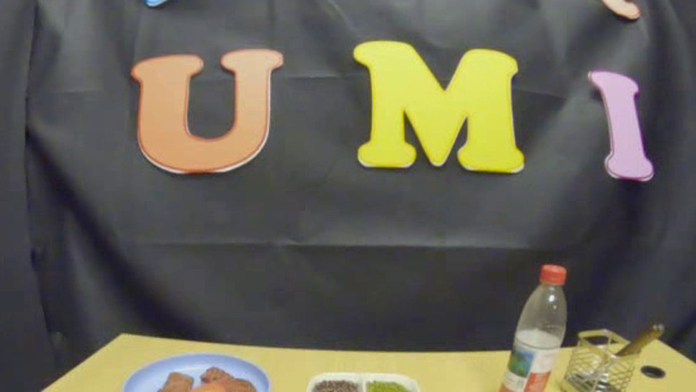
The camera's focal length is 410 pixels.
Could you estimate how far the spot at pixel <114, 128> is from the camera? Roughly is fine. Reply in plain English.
The range from the camera to the spot at pixel <114, 128> is 30 inches.
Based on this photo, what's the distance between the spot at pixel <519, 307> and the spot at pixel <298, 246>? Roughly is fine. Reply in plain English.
Going straight from the spot at pixel <519, 307> to the spot at pixel <298, 246> covers 20 inches.
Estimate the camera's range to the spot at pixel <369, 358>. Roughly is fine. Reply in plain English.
The estimated depth of the spot at pixel <369, 358> from the camera is 25 inches.
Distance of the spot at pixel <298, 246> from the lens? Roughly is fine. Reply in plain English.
The spot at pixel <298, 246> is at a depth of 31 inches.
